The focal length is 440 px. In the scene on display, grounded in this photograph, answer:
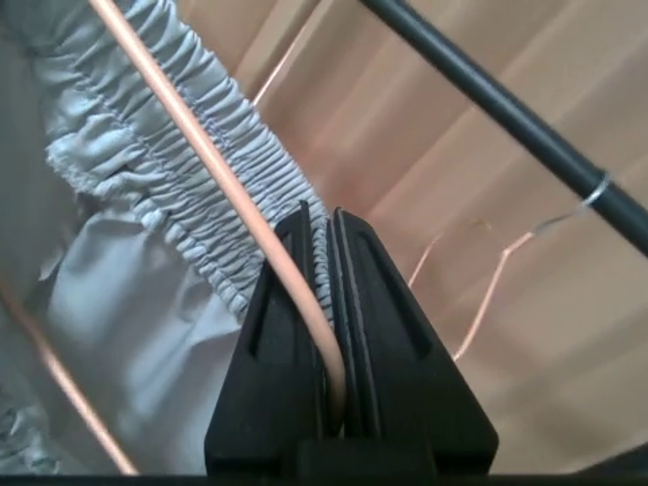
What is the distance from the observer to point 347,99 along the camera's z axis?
64.1cm

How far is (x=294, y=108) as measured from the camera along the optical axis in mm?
671

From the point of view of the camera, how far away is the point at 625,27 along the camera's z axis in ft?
1.58

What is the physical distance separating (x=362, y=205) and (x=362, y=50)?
229 mm

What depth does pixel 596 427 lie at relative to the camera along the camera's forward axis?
2.191 feet

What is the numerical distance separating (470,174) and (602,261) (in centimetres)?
20.2

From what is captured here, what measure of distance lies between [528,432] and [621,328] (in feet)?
0.74

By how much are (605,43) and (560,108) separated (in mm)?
78

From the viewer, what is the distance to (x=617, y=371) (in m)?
0.63

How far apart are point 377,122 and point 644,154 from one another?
32.1cm

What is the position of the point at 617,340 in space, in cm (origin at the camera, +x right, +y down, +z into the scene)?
(39.4, 13.2, 61.3)

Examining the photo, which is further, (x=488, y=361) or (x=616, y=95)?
(x=488, y=361)

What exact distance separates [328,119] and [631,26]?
1.207ft

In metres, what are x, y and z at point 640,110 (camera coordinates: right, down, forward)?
(0.353, -0.149, 0.510)

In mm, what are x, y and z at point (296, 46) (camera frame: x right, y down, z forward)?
(-40, -286, 631)

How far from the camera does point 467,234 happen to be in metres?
0.65

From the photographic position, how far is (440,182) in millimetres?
644

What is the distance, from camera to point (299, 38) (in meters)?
0.63

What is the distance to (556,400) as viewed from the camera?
67.6cm
